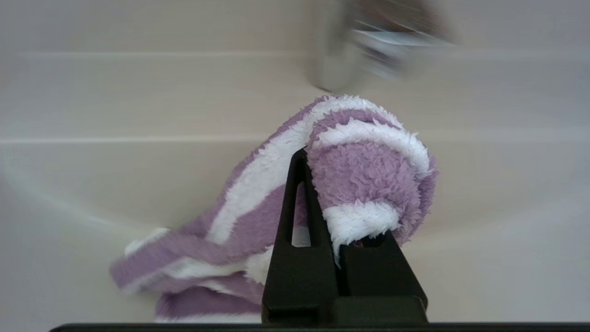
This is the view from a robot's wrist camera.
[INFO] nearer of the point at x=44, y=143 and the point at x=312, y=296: point at x=312, y=296
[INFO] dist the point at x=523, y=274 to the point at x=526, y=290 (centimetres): 1.4
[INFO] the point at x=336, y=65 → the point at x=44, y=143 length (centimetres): 27.2
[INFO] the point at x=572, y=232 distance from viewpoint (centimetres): 28.2
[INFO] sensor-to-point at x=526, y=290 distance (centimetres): 26.5
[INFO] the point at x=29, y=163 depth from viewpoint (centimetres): 26.4
